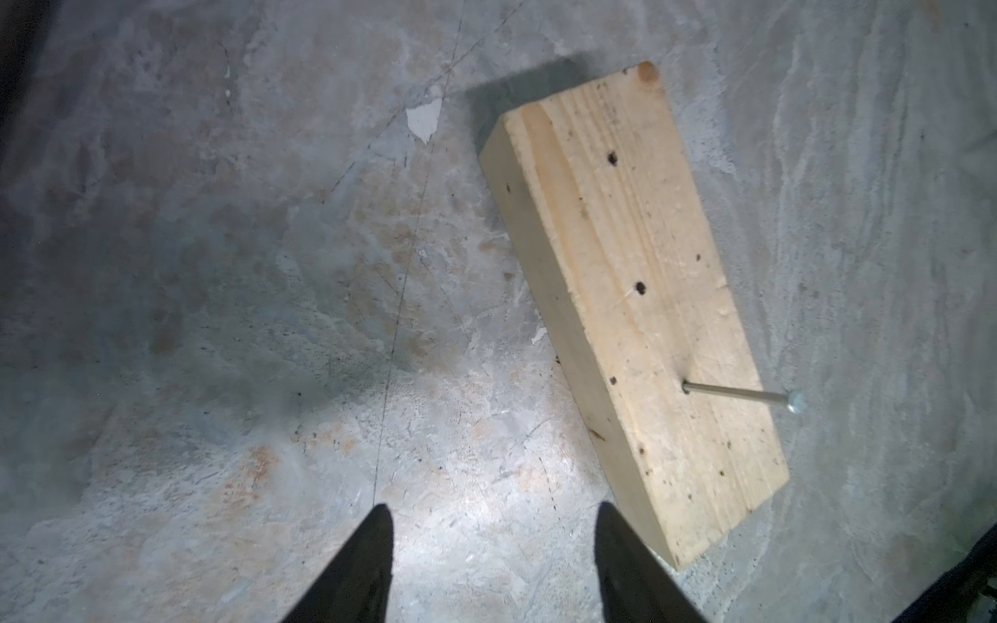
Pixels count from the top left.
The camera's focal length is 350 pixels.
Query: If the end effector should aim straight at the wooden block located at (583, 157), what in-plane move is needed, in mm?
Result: 38 millimetres to the right, 78 millimetres up
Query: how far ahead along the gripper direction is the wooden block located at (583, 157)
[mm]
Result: 94 millimetres
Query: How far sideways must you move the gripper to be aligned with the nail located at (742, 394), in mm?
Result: 92 millimetres to the right
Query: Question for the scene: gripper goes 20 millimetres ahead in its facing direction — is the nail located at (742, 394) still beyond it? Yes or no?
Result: yes
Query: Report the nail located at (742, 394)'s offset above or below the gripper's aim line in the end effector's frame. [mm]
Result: 6 millimetres up
